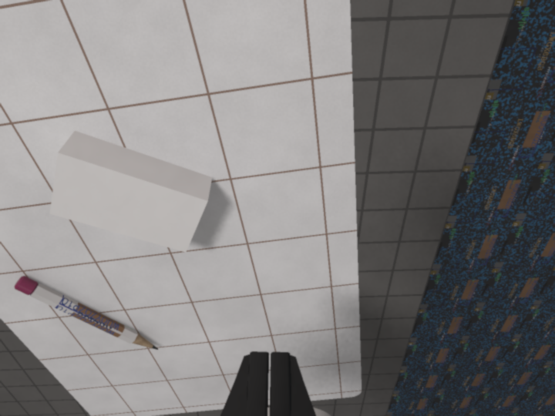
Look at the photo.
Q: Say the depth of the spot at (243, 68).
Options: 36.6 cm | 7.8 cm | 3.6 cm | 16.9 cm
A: 16.9 cm
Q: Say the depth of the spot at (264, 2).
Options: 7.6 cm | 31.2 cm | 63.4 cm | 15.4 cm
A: 15.4 cm
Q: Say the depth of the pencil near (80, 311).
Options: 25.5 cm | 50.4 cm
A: 25.5 cm
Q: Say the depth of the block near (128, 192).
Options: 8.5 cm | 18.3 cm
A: 18.3 cm
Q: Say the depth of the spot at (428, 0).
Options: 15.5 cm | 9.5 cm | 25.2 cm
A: 15.5 cm
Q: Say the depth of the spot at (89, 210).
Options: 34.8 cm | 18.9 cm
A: 18.9 cm
